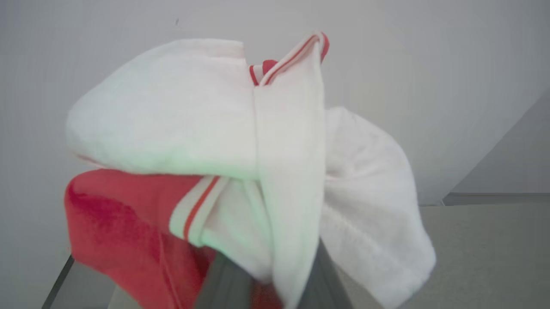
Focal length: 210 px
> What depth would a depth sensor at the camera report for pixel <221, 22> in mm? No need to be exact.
around 336 millimeters
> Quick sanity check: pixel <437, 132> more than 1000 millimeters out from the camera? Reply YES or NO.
NO
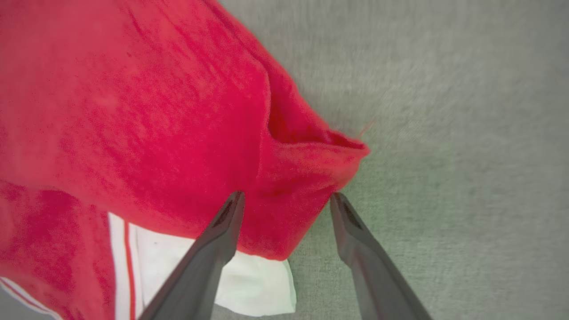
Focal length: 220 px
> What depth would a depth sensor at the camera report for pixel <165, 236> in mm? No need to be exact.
around 130 millimeters
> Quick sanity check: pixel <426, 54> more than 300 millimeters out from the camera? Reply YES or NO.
NO
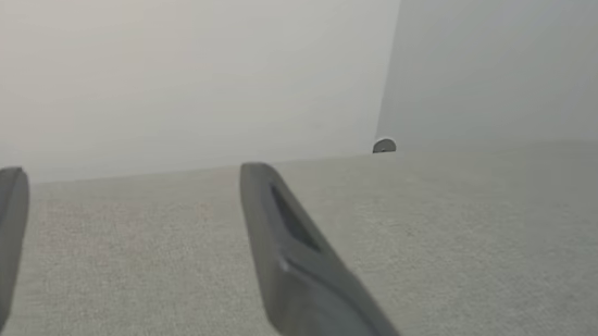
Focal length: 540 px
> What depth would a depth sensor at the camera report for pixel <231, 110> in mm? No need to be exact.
around 737 millimeters
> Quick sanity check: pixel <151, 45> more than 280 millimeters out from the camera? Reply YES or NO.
YES
